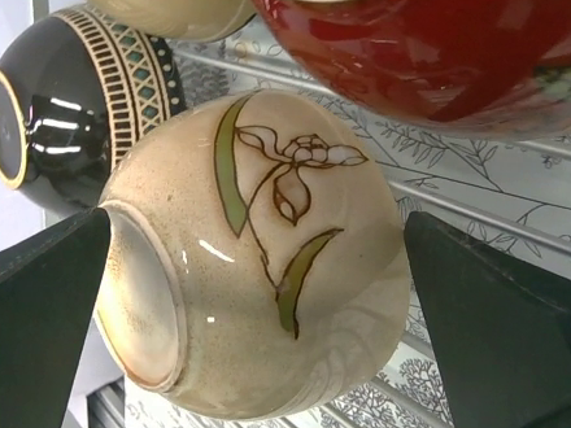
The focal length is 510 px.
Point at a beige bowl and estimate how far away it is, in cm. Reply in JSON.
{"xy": [255, 293], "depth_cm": 12.5}
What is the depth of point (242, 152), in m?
0.136
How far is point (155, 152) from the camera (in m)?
0.146
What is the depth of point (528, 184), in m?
0.166
